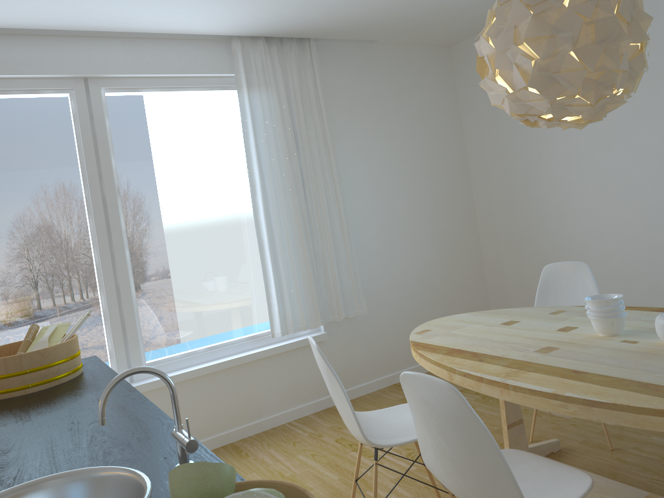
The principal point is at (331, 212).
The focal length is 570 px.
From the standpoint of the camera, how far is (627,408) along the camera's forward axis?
1656 mm

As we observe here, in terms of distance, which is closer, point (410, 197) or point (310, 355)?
point (310, 355)

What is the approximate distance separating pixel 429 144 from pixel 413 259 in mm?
995

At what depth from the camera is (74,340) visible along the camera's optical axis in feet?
6.98

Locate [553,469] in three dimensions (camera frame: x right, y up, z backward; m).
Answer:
(0.72, -0.84, -1.87)

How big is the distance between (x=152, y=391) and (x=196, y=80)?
6.76 ft

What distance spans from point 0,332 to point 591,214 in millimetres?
3915

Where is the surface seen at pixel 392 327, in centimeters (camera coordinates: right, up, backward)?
(48, -90, -454)

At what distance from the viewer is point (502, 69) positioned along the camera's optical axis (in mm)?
2143

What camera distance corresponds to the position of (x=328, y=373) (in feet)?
7.47

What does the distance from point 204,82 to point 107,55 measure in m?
0.65

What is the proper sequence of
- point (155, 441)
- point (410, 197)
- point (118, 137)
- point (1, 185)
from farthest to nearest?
point (410, 197), point (118, 137), point (1, 185), point (155, 441)

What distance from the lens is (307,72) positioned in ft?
14.0

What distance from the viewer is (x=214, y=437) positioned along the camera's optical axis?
3.73m

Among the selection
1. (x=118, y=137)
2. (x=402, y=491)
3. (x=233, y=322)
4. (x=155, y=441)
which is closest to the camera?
(x=155, y=441)

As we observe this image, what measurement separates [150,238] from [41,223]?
0.64 metres

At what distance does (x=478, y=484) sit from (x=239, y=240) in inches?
106

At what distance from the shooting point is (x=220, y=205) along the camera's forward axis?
398 centimetres

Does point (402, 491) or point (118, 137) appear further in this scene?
point (118, 137)

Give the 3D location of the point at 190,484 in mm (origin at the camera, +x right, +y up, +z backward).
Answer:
(-156, -300, -635)

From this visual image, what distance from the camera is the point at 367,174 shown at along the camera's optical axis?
14.9 feet

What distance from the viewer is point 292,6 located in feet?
11.7
